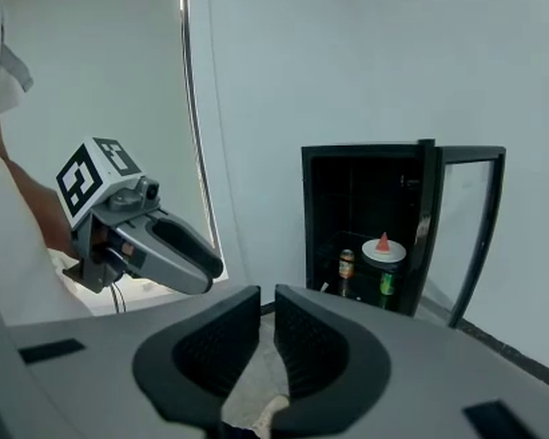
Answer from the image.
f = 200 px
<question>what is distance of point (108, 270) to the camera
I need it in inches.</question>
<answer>7in or so.</answer>
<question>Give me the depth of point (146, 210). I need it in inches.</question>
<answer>Roughly 8in from the viewpoint.</answer>
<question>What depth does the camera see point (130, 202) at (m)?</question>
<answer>Somewhere near 0.17m.</answer>
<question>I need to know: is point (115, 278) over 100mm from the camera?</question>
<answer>Yes</answer>
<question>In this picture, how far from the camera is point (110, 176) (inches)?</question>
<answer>Point (110, 176) sits about 6in away.</answer>
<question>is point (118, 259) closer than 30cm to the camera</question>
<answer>Yes</answer>
